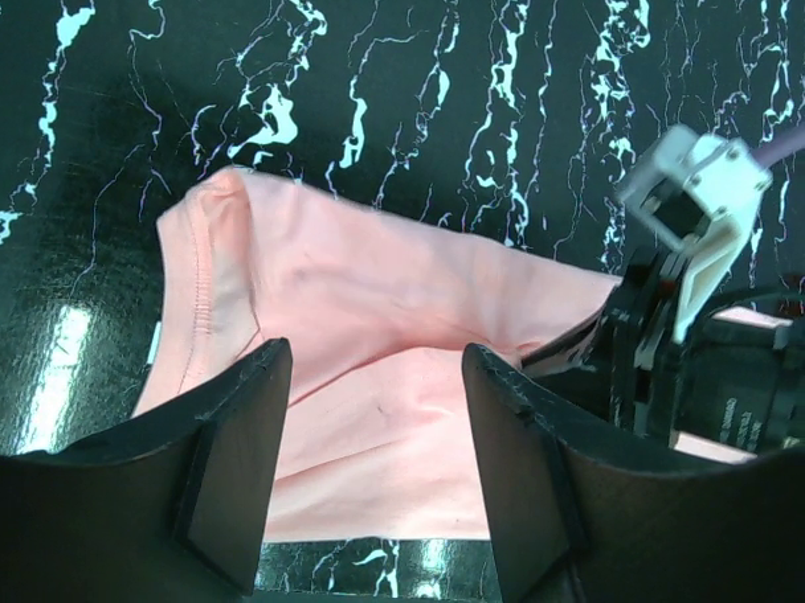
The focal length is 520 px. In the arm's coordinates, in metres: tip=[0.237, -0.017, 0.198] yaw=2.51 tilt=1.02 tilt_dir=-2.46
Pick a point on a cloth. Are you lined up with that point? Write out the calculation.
Cloth: pixel (376, 295)
Going straight down, the gripper lands at: (264, 348)
Gap right in the image ≈ 0.068 m
Gap up in the image ≈ 0.035 m
Image right, in the arm's axes = (cos(yaw), sin(yaw)) = (cos(2.51), sin(2.51)) = (-0.807, 0.590)
Image up, in the arm's axes = (-sin(yaw), cos(yaw)) = (-0.590, -0.807)
Move = gap right × image right + gap up × image up = 0.068 × (-0.807, 0.590) + 0.035 × (-0.590, -0.807) = (-0.076, 0.012) m
Goal = tip + move = (0.237, -0.017) + (-0.076, 0.012) = (0.161, -0.005) m
Length of the move = √((-0.076)² + 0.012²) = 0.077 m
Lined up (within 0.02 m)? 0.077 ≥ 0.02, so no
